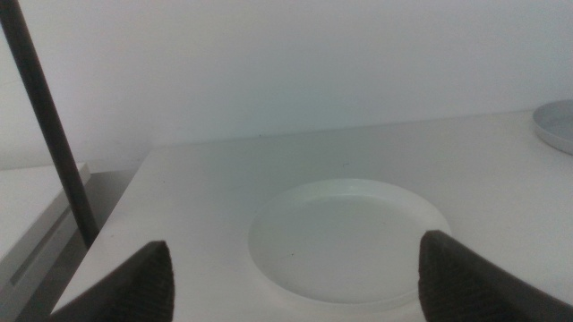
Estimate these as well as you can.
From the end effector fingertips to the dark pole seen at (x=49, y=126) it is 382 mm.
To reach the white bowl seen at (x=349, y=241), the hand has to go right.
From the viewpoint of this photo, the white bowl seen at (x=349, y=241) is 390 mm away.
